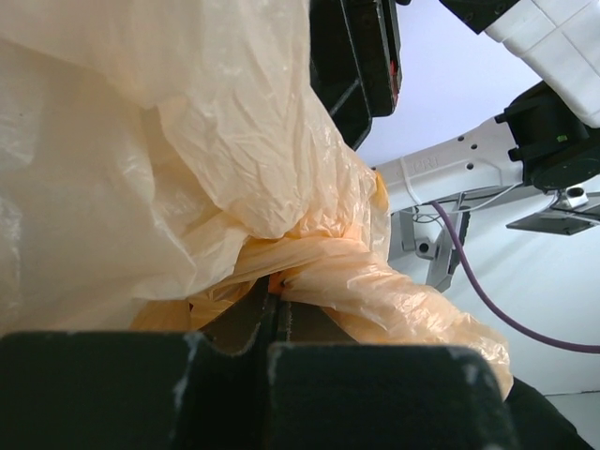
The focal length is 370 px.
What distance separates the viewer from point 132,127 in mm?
94

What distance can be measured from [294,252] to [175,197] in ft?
0.124

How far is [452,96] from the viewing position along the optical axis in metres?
0.685

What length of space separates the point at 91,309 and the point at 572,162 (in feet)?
1.305

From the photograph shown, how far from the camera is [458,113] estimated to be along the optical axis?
71.5 cm

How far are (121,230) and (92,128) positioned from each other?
27mm

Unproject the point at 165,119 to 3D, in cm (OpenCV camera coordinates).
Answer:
(-3.2, -2.6, 8.8)

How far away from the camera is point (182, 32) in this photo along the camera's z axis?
0.080 m

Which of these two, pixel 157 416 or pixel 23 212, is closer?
pixel 157 416

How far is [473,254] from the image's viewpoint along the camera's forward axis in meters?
1.187

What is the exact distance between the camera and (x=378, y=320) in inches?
3.91

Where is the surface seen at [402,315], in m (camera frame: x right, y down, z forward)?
(0.029, 0.024, 0.100)

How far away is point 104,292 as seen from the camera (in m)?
0.102

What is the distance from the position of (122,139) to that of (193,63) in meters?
0.029

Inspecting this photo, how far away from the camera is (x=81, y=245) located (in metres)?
0.100

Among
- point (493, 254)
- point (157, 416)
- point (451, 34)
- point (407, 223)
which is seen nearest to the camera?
point (157, 416)

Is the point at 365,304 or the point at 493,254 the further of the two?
the point at 493,254

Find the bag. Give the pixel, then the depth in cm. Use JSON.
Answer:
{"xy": [375, 281], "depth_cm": 10.3}
